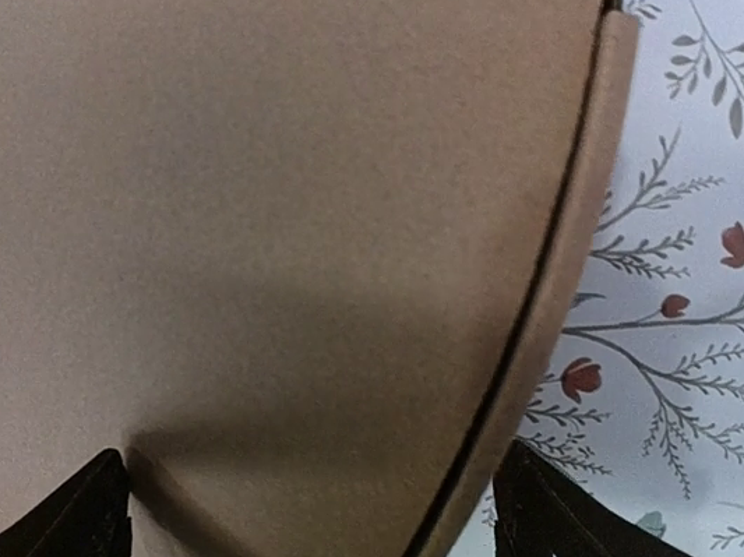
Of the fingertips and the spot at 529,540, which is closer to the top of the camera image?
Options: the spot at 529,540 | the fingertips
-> the fingertips
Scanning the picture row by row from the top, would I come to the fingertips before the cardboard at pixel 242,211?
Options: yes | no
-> no
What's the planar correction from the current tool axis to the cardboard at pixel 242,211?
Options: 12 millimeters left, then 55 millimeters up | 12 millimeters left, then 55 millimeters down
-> 12 millimeters left, then 55 millimeters up
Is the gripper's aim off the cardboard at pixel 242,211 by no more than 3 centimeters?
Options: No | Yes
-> No
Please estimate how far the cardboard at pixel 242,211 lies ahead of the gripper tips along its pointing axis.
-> 15 millimeters
